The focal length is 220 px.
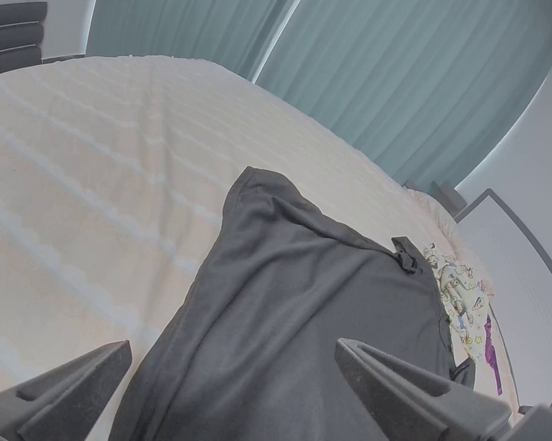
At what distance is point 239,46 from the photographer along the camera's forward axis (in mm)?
1297

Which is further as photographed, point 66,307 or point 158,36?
point 158,36

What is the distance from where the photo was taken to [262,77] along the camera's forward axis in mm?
1419

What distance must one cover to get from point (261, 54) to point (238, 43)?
0.18 metres

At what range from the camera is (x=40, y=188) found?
14.4 cm

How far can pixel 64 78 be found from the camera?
0.28 m

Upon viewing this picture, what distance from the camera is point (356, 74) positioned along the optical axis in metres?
1.34

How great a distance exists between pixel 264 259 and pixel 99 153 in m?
0.25

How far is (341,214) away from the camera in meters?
0.48

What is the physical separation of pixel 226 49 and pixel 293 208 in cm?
157.0

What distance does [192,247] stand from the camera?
21.2 cm

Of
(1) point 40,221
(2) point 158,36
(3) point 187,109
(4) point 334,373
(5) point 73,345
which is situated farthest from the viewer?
(2) point 158,36

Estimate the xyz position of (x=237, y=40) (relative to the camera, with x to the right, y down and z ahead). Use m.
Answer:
(-0.203, -1.235, 1.278)

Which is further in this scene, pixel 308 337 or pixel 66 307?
pixel 308 337

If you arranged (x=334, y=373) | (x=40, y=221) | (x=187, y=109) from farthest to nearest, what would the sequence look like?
1. (x=187, y=109)
2. (x=334, y=373)
3. (x=40, y=221)

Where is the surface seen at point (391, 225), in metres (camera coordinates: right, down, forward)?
(0.359, 0.011, 0.668)

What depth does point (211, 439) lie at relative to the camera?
10.5cm

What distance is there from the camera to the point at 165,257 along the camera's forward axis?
18.6cm

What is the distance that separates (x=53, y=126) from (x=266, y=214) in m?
0.33

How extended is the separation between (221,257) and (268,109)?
0.77 m

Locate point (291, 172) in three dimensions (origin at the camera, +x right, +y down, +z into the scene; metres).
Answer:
(0.034, -0.105, 0.488)

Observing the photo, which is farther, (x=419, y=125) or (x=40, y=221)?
(x=419, y=125)

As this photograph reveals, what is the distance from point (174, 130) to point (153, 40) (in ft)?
5.60
